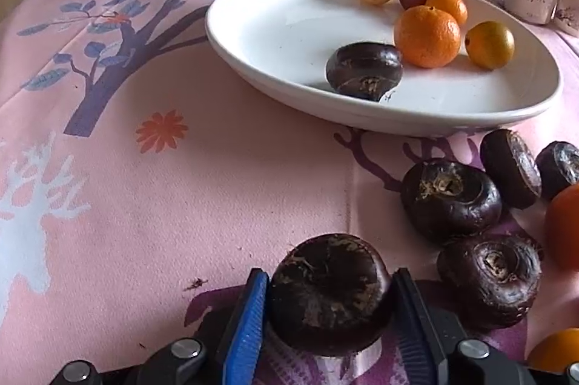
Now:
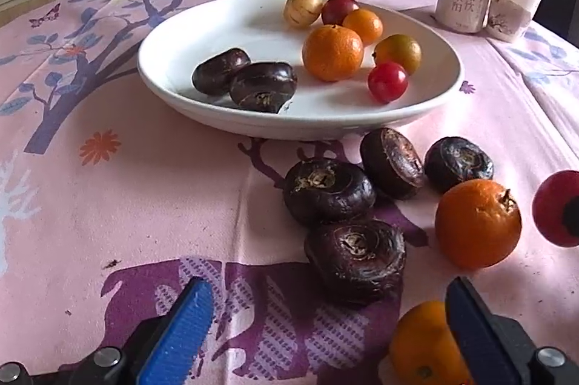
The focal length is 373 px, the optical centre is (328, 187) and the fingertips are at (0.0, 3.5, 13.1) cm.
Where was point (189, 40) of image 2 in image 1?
[260, 11]
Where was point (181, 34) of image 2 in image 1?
[250, 4]
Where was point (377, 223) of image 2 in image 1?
[513, 239]
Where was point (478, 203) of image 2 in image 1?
out of view
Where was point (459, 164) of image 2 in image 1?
[572, 173]
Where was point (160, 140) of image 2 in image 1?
[238, 125]
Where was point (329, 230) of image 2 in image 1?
[468, 247]
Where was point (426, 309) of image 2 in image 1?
[567, 338]
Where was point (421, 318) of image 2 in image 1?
[560, 348]
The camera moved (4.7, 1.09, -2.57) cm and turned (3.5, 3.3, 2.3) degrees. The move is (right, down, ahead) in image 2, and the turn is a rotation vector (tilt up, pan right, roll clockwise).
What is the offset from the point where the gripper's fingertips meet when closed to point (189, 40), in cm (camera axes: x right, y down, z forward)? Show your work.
Match in image 1: (260, 11)
Lens distortion: too large to triangulate
Estimated depth ≈ 29.6 cm
Right of the camera ≈ -12.2 cm
Down from the camera ≈ -13.0 cm
Offset = (right, down, depth) − fingertips = (-12.2, -13.0, 29.6) − (0.0, 3.5, 13.1) = (-12.2, -16.5, 16.5) cm
Between the fingers? no
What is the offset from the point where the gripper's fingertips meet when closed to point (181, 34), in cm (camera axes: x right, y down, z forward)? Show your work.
Match in image 1: (250, 4)
Lens distortion: too large to triangulate
Estimated depth ≈ 29.2 cm
Right of the camera ≈ -13.0 cm
Down from the camera ≈ -13.6 cm
Offset = (right, down, depth) − fingertips = (-13.0, -13.6, 29.2) − (0.0, 3.5, 13.1) = (-13.0, -17.1, 16.1) cm
Between the fingers? no
